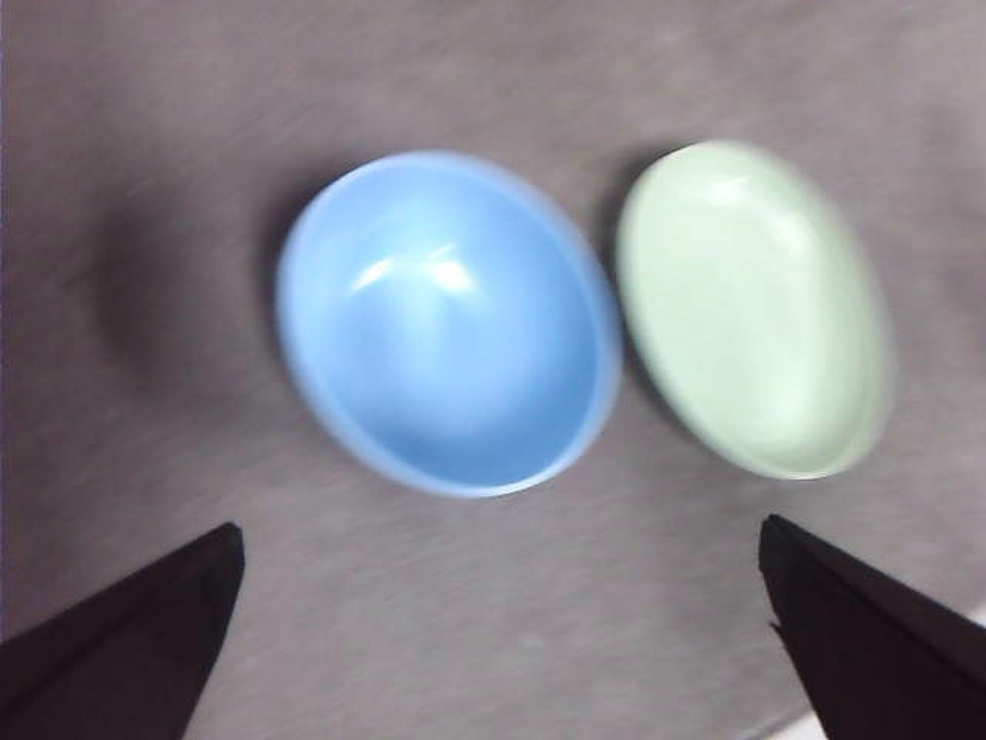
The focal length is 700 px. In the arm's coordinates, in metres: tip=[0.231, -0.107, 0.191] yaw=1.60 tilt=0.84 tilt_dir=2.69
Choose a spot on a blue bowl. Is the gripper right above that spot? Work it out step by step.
Blue bowl: pixel (450, 324)
Going straight down, the gripper lands at: (302, 592)
Gap right in the picture ≈ 0.052 m
Gap up in the picture ≈ 0.116 m
Picture right, in the arm's axes = (cos(yaw), sin(yaw)) = (cos(1.60), sin(1.60)) = (-0.029, 1.000)
Picture up, in the arm's axes = (-sin(yaw), cos(yaw)) = (-1.000, -0.029)
Move = gap right · picture right + gap up · picture up = 0.052 · (-0.029, 1.000) + 0.116 · (-1.000, -0.029) = (-0.118, 0.049) m
Goal = tip + move = (0.231, -0.107) + (-0.118, 0.049) = (0.113, -0.058) m
Distance to move = √((-0.118)² + 0.049²) = 0.128 m
Lined up (within 0.02 m)? 0.128 ≥ 0.02, so no
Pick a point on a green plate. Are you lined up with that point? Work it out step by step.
Green plate: pixel (755, 304)
Going straight down, the gripper lands at: (302, 592)
Gap right in the picture ≈ 0.252 m
Gap up in the picture ≈ 0.169 m
Picture right, in the arm's axes = (cos(yaw), sin(yaw)) = (cos(1.60), sin(1.60)) = (-0.029, 1.000)
Picture up, in the arm's axes = (-sin(yaw), cos(yaw)) = (-1.000, -0.029)
Move = gap right · picture right + gap up · picture up = 0.252 · (-0.029, 1.000) + 0.169 · (-1.000, -0.029) = (-0.176, 0.247) m
Goal = tip + move = (0.231, -0.107) + (-0.176, 0.247) = (0.055, 0.140) m
Distance to move = √((-0.176)² + 0.247²) = 0.303 m
Lined up (within 0.02 m)? 0.303 ≥ 0.02, so no
